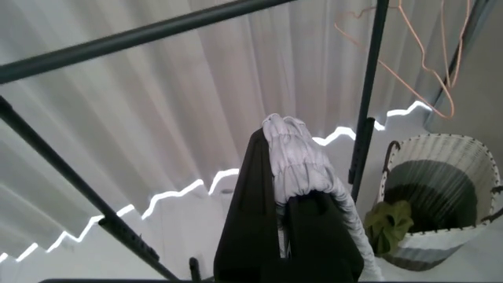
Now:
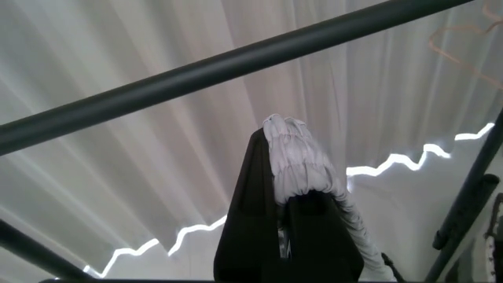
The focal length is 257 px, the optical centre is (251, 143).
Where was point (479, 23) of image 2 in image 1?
[396, 17]
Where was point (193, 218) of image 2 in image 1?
[165, 185]
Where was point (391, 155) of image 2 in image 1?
[338, 127]
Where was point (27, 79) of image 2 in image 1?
[11, 50]
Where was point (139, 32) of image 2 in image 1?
[114, 12]
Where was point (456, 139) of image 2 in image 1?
[388, 115]
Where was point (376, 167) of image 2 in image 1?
[324, 137]
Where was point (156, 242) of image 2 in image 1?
[132, 208]
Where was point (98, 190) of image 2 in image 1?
[76, 156]
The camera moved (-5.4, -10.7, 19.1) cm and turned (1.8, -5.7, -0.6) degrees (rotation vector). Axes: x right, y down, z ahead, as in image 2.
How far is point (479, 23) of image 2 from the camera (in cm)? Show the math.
Match in image 1: (396, 17)
Lens distortion: small
Corrected for the turn = (396, 17) rotated by (-1.8, 5.7, 0.6) degrees = (431, 21)
Shift in x = 431 - 479 = -48 px
Pixels from centre = 431 - 251 = 180 px
Depth = (focal length * move right - pixels from centre * move ahead) / shift = (257 * (-5.4) - 180 * 19.1) / (-48) = (-1387.8 - 3438) / (-48) = -4825.8 / (-48) = 100.5 cm
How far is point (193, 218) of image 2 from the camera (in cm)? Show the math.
Match in image 1: (165, 185)
Lens distortion: small
Corrected for the turn = (165, 185) rotated by (-1.8, 5.7, 0.6) degrees = (192, 191)
Shift in y = 191 - 218 = -27 px
Pixels from centre = 191 - 143 = 48 px
Depth = (focal length * move down - pixels from centre * move ahead) / shift = (257 * (-10.7) - 48 * 19.1) / (-27) = (-2749.9 - 916.8) / (-27) = -3666.7 / (-27) = 135.8 cm
